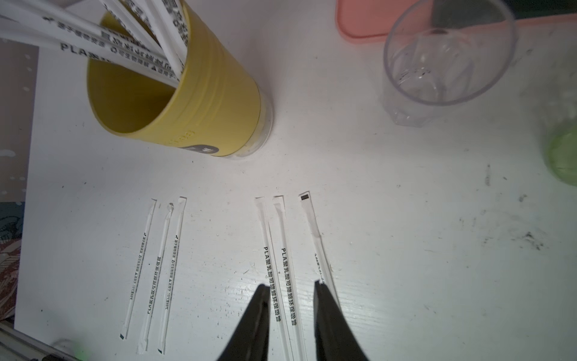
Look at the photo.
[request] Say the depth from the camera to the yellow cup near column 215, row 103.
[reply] ~17.4 centimetres
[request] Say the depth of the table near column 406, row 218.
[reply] ~23.1 centimetres
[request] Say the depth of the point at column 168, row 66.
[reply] ~19.4 centimetres
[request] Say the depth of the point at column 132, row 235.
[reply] ~36.4 centimetres
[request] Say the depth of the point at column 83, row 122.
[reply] ~42.9 centimetres
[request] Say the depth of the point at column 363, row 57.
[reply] ~25.6 centimetres
